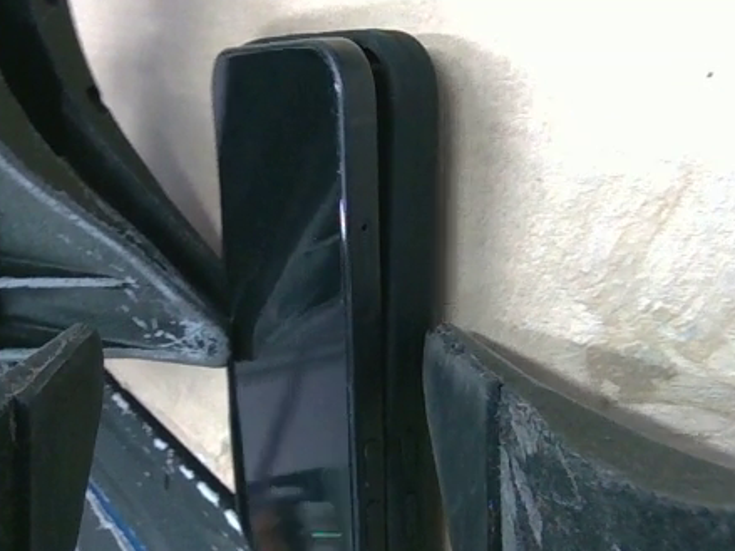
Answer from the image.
Query: How far off is the point at (620,282) from whoever took this picture in centimeters?
Result: 13.3 centimetres
Query: depth from camera for the point at (677,324)
Use centimeters.
Result: 12.6 centimetres
Query: What's the depth of the point at (317,186) in this frame in centimeters?
Result: 14.7 centimetres
Query: The point at (596,72) and the point at (245,36): which is further from the camera?
Result: The point at (245,36)
Query: What depth would a depth sensor at the camera report for the point at (305,226) in centimeters?
Result: 15.4 centimetres
Query: What's the camera's distance to the point at (62,394) in centimeters?
Result: 11.2 centimetres
Query: From the point at (62,394), how far is the point at (620,282) in centimeters?
Result: 9.6 centimetres
